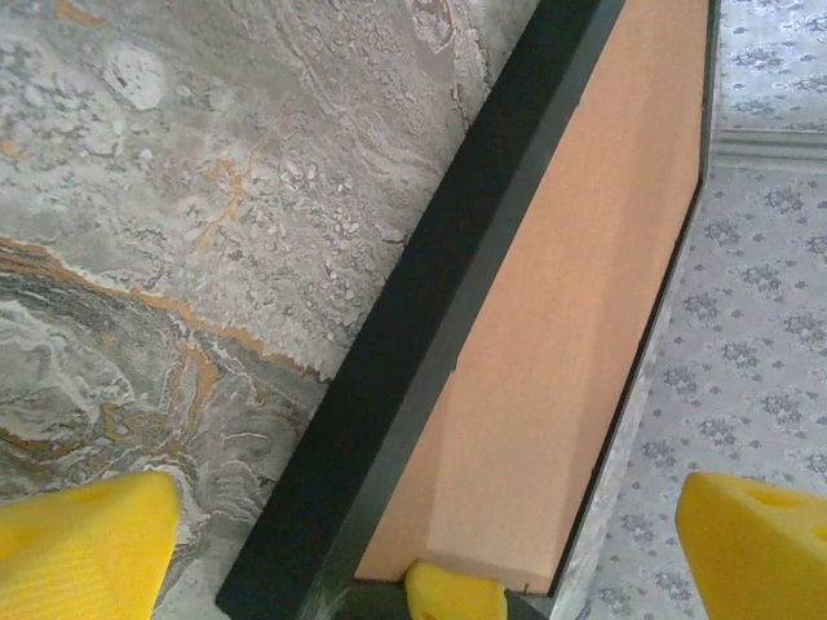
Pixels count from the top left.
Query: How should the TCP move, along its own three axes, to reach the black bar near (297, 562)?
Result: left 1.3 inches, down 1.7 inches, forward 0.8 inches
Query: Left or right of the claw is the brown backing board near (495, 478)?
Result: right
Query: Distance the end effector must still advance to come level with the brown backing board?
Result: roughly 4.3 inches
